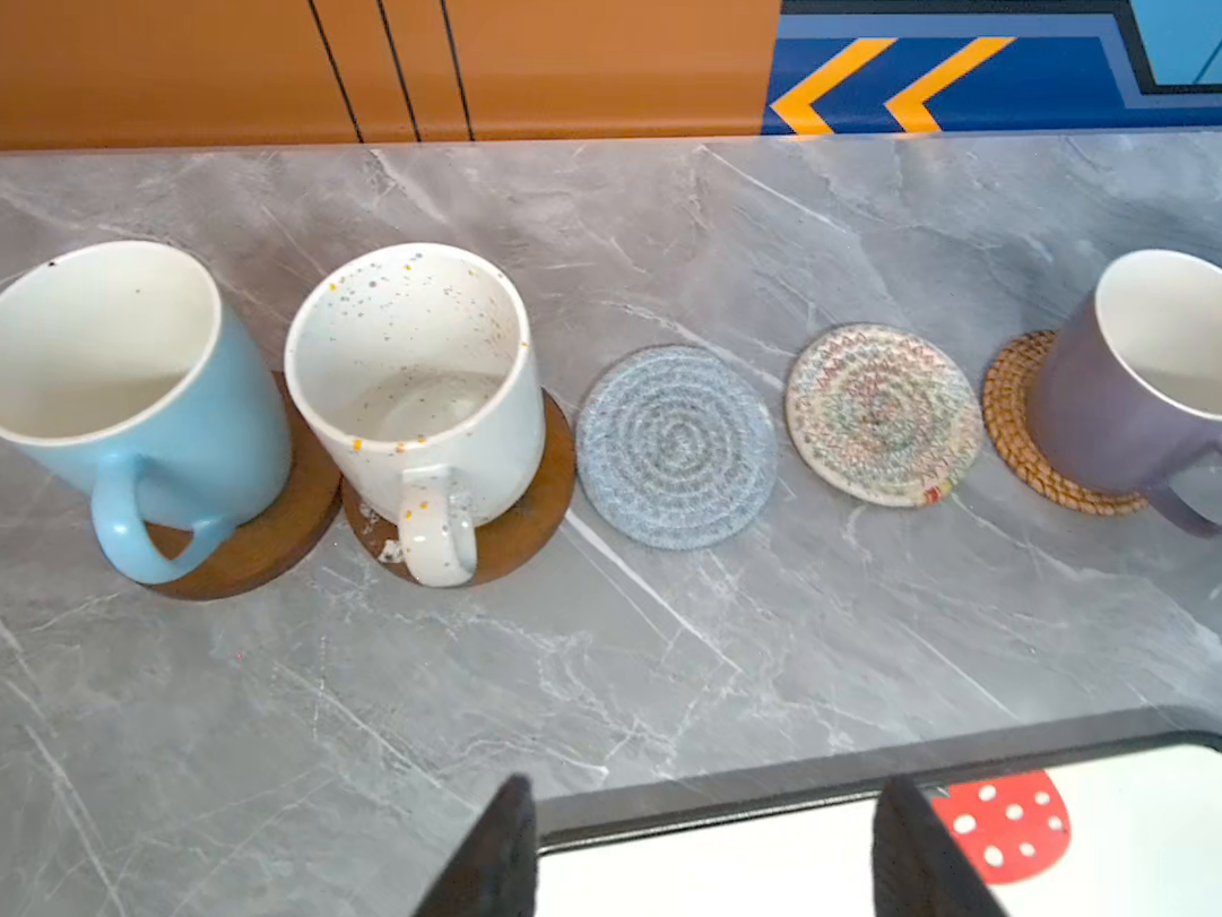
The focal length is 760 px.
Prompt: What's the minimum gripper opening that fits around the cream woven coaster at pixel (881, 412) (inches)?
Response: Roughly 4.2 in

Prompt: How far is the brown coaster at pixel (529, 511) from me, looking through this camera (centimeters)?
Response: Roughly 36.1 cm

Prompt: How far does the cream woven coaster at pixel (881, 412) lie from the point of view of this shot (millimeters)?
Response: Roughly 409 mm

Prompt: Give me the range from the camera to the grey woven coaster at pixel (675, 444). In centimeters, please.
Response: Roughly 39.0 cm

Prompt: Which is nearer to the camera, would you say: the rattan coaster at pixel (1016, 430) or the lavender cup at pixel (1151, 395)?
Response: The lavender cup

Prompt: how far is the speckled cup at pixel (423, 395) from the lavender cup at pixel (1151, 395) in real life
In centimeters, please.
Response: Roughly 33.3 cm

